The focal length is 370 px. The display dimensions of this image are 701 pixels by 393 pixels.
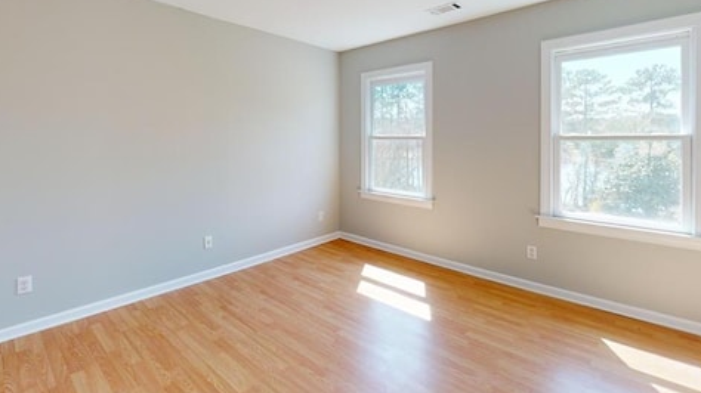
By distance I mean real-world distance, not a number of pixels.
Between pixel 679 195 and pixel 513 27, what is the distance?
182 cm

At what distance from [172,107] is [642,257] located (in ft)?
12.9

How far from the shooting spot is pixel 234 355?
2.38 m

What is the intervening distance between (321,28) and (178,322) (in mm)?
3075

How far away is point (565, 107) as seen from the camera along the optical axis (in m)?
3.26

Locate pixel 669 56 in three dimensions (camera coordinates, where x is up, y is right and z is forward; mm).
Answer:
(1005, 2247, 2798)

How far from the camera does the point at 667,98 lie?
283 centimetres

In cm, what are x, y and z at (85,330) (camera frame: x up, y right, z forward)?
(-95, -190, 258)

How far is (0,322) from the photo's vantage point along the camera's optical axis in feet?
7.79

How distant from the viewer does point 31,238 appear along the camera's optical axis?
245 centimetres

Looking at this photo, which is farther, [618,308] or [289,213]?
[289,213]

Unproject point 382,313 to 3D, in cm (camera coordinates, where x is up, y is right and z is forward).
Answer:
(-91, 23, 301)

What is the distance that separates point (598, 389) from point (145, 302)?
316 centimetres

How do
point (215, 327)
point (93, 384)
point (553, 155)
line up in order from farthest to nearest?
point (553, 155)
point (215, 327)
point (93, 384)

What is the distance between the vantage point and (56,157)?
251 cm

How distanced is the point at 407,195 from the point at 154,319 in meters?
2.85

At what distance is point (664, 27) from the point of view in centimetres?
273

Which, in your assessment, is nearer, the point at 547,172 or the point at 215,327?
the point at 215,327

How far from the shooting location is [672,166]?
9.38 ft

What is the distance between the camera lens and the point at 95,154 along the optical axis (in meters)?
2.71

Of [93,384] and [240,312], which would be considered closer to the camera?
[93,384]

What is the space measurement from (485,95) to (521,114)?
1.26ft

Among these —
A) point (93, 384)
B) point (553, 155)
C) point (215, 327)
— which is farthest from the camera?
point (553, 155)
